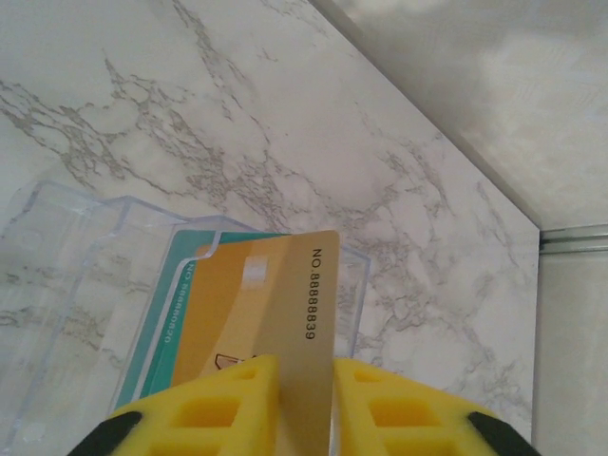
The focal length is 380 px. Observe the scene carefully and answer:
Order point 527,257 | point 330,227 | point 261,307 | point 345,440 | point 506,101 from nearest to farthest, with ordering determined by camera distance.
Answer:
point 345,440, point 261,307, point 330,227, point 506,101, point 527,257

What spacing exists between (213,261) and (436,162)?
0.280m

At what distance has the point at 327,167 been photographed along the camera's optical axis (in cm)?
25.9

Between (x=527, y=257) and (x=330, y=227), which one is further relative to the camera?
(x=527, y=257)

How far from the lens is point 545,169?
1.332 feet

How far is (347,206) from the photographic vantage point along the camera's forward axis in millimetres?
268

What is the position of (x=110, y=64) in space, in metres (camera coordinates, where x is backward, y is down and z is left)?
(-0.175, -0.079, 0.091)

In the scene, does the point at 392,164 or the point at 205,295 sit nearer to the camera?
the point at 205,295

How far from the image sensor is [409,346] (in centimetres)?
29.8

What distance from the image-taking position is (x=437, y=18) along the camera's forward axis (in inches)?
10.67

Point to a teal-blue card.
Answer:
[157, 313]

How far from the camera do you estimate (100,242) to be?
16.5 centimetres

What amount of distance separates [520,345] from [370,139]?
315 mm

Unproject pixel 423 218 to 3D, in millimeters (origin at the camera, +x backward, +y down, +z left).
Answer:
(-328, -11, -105)

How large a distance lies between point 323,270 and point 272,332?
0.073 ft

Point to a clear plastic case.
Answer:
(76,237)

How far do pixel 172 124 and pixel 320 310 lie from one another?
140 millimetres

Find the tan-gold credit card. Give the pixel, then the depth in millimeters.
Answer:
[285, 304], 105 millimeters

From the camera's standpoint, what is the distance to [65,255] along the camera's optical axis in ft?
0.512

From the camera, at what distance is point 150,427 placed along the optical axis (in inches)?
2.33
